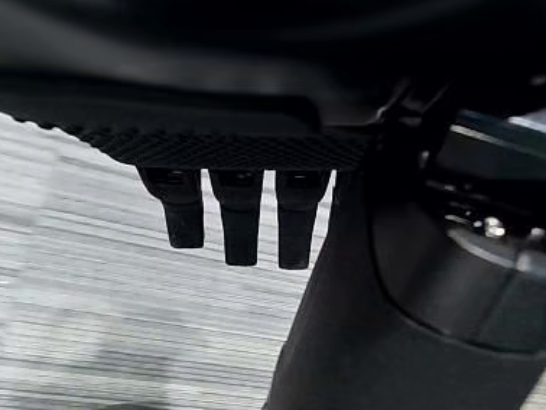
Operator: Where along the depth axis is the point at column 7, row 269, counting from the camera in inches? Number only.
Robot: 20.4
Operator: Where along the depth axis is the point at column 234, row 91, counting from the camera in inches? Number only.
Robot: 2.3
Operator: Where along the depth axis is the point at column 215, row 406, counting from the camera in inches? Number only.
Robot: 21.0
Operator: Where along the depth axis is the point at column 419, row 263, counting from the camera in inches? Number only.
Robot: 1.9
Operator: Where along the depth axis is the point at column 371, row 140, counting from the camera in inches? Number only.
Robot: 2.5
